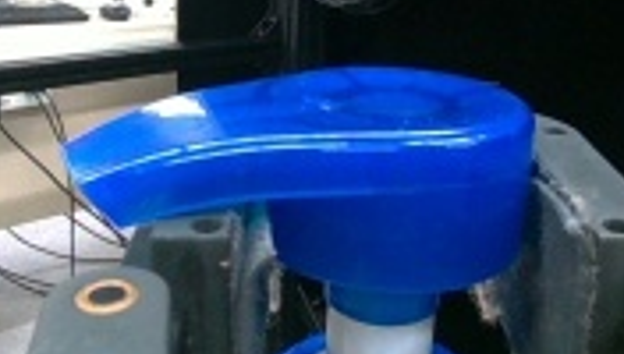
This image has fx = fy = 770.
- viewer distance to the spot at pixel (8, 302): 2.0 m
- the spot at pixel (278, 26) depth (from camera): 1.3 m
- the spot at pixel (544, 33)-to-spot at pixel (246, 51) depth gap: 0.2 m
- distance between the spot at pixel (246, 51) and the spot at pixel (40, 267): 1.1 m
